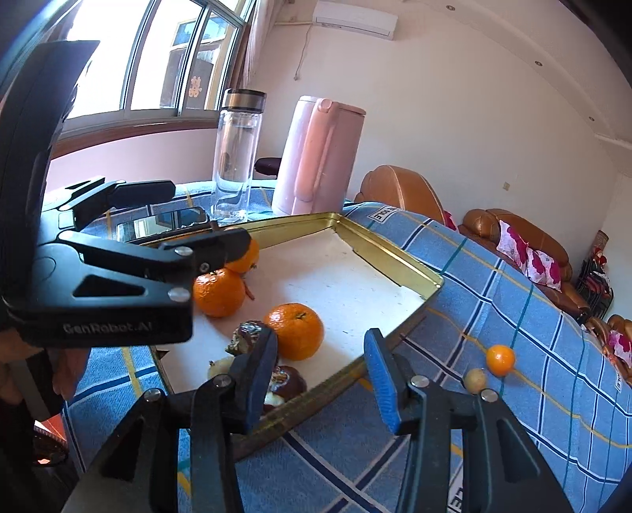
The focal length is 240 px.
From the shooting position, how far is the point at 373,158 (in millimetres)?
2193

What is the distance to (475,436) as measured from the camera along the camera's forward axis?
0.048 m

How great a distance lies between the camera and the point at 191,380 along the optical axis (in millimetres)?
143

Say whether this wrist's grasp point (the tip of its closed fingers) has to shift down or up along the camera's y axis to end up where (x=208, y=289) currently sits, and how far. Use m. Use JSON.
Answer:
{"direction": "up", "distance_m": 0.022}

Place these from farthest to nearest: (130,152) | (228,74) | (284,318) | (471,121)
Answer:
(471,121), (228,74), (130,152), (284,318)

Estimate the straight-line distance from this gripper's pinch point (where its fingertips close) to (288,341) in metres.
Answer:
0.046

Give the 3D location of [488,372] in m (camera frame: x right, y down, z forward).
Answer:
(0.194, 0.115, 0.211)

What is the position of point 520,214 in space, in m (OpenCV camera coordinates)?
(2.437, -0.694, 2.118)

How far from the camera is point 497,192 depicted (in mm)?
2082

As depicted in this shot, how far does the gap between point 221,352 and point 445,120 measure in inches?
104.80

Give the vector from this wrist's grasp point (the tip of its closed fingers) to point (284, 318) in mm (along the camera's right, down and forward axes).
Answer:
(-26, -3, 44)

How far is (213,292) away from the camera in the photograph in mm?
184

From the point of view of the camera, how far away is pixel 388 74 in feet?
5.549

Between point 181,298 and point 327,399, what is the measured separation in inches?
5.04

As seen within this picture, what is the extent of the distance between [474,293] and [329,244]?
0.760 ft

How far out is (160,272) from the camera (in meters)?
0.073

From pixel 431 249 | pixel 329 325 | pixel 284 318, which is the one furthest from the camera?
pixel 431 249

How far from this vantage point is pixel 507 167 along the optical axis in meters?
1.909

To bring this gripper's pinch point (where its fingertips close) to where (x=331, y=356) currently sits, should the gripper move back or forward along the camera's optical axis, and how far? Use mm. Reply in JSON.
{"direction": "forward", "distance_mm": 65}

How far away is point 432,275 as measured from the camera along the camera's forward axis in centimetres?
27.0

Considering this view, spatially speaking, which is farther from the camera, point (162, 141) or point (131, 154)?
point (162, 141)

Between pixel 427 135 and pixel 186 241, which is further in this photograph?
pixel 427 135

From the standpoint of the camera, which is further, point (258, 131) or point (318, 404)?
point (258, 131)

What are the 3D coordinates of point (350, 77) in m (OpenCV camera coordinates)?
(0.310, -1.876, 1.771)

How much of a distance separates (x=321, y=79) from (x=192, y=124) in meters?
1.373

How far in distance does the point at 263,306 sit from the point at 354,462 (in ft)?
0.527

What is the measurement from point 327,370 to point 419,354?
0.339 ft
